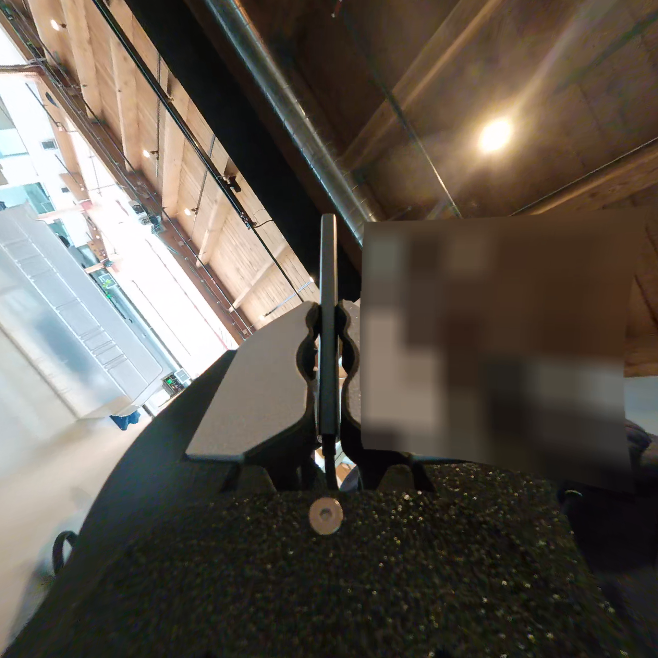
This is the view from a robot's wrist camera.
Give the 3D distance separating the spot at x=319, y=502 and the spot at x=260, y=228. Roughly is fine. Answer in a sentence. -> Measured in 3D, the distance from the spot at x=319, y=502 to the spot at x=260, y=228 is 4.8m.
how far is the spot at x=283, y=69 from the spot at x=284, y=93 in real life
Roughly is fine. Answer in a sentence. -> The Euclidean distance from the spot at x=284, y=93 to the spot at x=283, y=69 measures 0.2m.
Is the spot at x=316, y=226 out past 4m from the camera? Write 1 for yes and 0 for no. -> 0
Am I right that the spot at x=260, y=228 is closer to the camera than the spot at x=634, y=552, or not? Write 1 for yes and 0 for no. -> 0
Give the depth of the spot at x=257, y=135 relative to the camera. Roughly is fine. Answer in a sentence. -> In this image, the depth of the spot at x=257, y=135 is roughly 2.5m.
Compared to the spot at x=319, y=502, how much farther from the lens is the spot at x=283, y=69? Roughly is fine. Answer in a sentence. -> The spot at x=283, y=69 is farther from the camera than the spot at x=319, y=502 by 2.0m.
